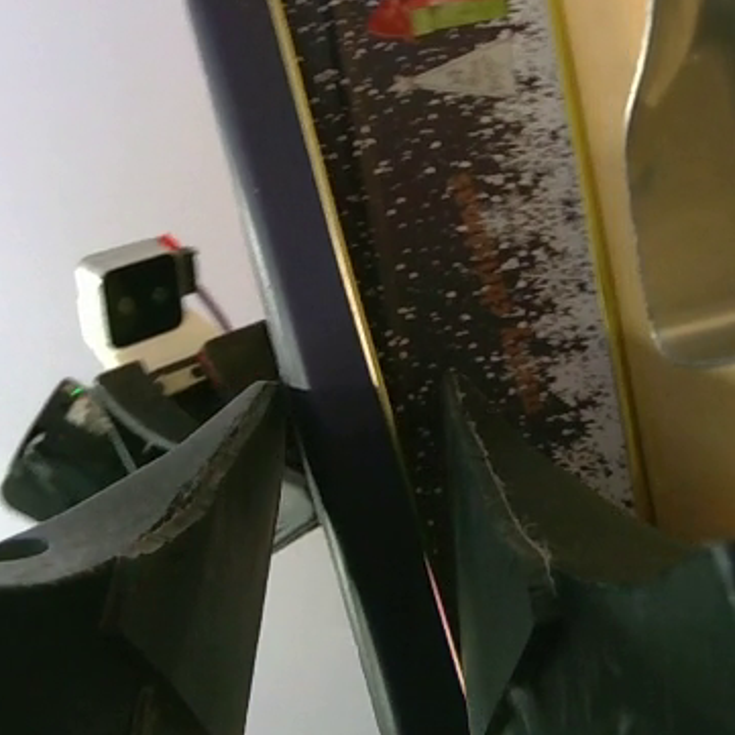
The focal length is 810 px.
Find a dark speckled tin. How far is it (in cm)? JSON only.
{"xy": [428, 62], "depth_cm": 16.1}
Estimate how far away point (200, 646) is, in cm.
8.7
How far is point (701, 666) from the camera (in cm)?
3.7
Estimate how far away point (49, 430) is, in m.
0.408
